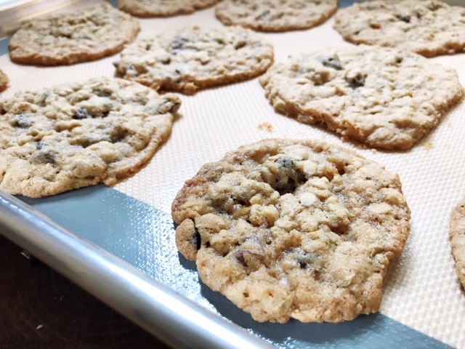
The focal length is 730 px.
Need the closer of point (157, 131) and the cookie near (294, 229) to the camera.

the cookie near (294, 229)

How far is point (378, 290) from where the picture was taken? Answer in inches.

9.1 in

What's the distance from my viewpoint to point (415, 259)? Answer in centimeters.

24.7 cm

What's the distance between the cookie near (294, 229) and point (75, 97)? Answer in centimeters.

13.1 cm

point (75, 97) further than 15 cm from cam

yes

